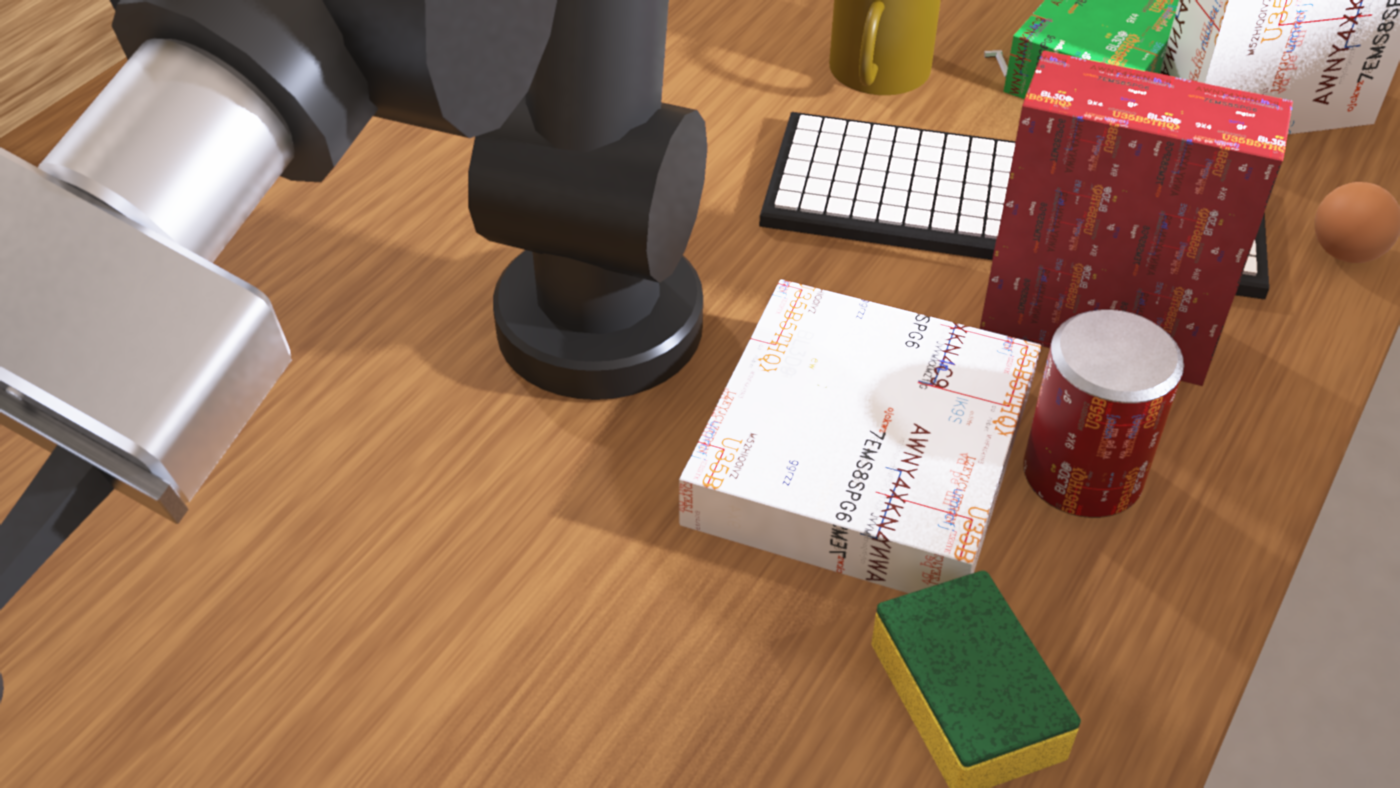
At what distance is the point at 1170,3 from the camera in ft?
3.951

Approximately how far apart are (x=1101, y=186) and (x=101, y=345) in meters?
0.645

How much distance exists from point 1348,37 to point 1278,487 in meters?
0.395

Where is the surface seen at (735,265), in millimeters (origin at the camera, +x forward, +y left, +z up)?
(1065, -25, 91)

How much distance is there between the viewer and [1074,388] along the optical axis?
0.839 metres

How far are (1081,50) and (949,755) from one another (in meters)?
0.619

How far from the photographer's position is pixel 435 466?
36.77 inches

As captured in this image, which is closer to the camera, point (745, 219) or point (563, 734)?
point (563, 734)

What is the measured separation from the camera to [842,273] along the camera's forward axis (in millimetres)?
1060

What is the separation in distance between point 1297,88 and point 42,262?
3.216ft

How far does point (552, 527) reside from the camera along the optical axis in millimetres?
901

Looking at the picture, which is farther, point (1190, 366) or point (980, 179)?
point (980, 179)

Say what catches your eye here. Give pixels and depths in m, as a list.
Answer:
- sponge (973, 682): 0.782 m
- mug (883, 44): 1.174 m

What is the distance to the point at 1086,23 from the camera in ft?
3.884

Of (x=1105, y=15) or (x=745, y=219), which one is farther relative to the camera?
(x=1105, y=15)

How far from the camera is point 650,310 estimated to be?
3.211ft

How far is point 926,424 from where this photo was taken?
90.0cm

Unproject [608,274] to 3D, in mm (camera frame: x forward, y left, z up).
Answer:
(931, 57, 74)
